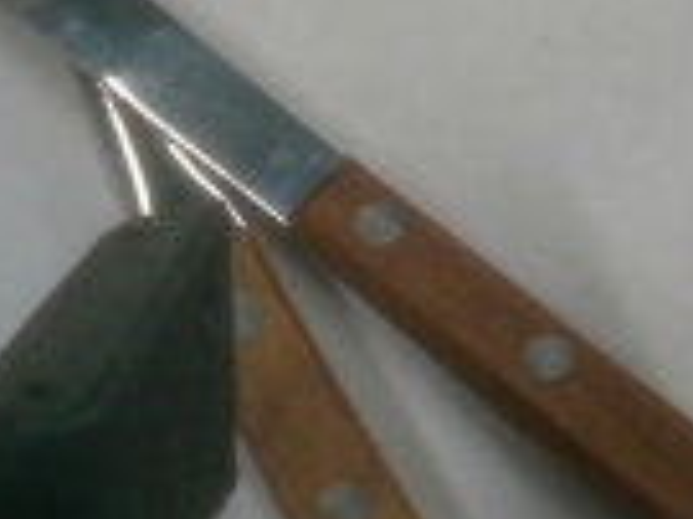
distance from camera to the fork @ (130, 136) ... 158 mm.
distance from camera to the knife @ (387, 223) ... 143 mm.
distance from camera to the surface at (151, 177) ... 157 mm.
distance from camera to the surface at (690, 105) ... 155 mm.
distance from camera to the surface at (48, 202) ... 162 mm.
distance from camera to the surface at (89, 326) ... 78 mm.
